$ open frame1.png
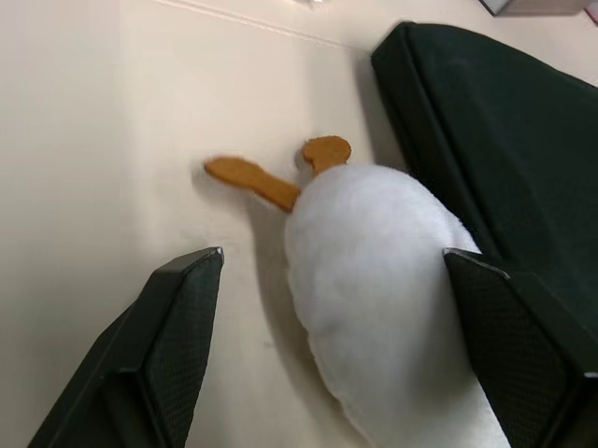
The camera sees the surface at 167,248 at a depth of 10.8 centimeters.
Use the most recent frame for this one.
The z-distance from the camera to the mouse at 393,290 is 8.9 centimeters.
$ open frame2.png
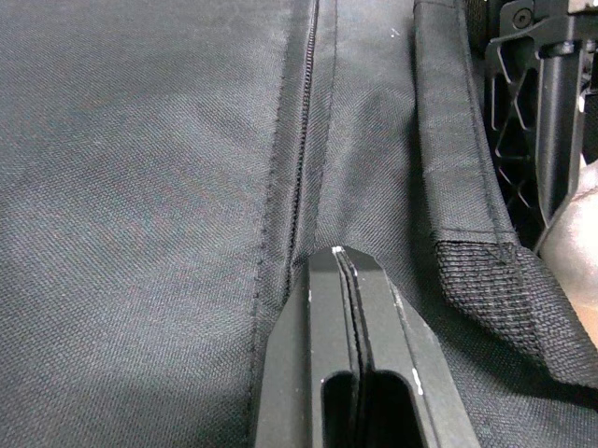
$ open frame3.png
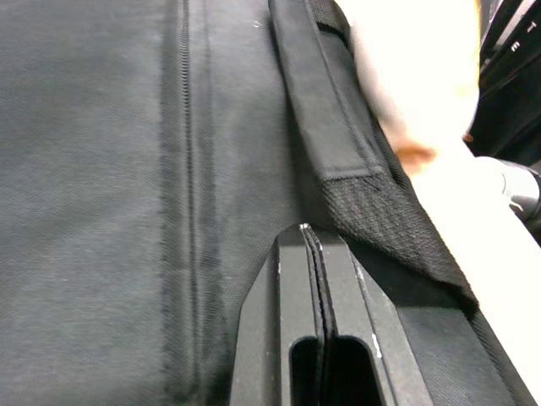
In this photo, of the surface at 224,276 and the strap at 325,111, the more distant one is the strap at 325,111.
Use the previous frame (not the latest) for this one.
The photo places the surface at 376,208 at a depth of 10.9 centimeters.
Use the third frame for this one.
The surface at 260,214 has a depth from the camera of 10.6 centimeters.
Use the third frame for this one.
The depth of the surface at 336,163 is 10.3 centimeters.
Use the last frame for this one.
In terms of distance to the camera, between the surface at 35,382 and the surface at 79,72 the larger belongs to the surface at 79,72.
